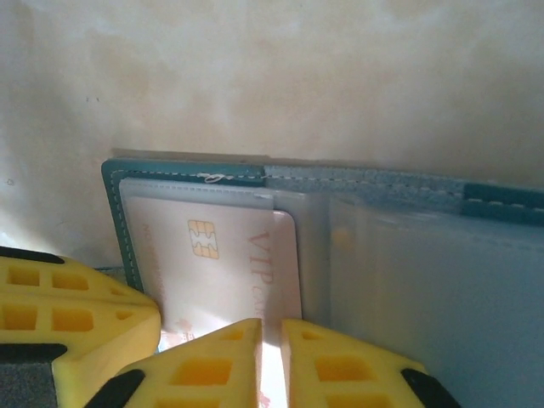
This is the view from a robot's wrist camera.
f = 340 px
Operator: Estimate how far the surface at 281,193 lies from the surface at 192,221 in the physical scene.
Robot: 0.028 metres
Operator: What distance separates the surface at 472,259 from the camera?
Robot: 0.061 metres
Operator: Is the surface at 485,291 further back in the scene than the surface at 136,184?
Robot: no
Operator: Work out how far the surface at 281,193 is from the camera's viewpoint.
Robot: 0.078 metres
Operator: If I'm looking through this camera, how far away is the surface at 192,221?
Robot: 0.091 metres
Operator: What depth would a depth sensor at the camera report for the surface at 450,178?
Robot: 0.064 metres
Operator: From the camera, how far is the surface at 427,79?
Robot: 0.060 metres
